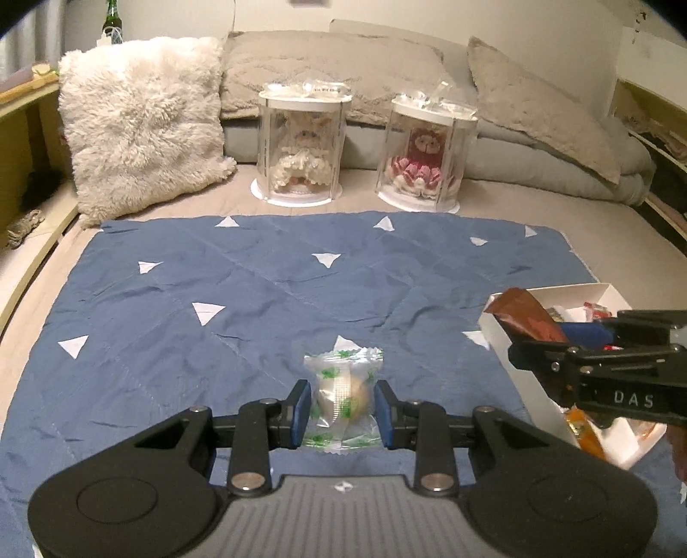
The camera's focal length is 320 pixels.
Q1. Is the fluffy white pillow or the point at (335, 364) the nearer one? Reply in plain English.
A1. Closer: the point at (335, 364)

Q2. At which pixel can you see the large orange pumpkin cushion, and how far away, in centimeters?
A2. I don't see the large orange pumpkin cushion anywhere in the frame.

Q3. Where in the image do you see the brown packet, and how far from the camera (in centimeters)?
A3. (526, 316), 18.6 centimetres

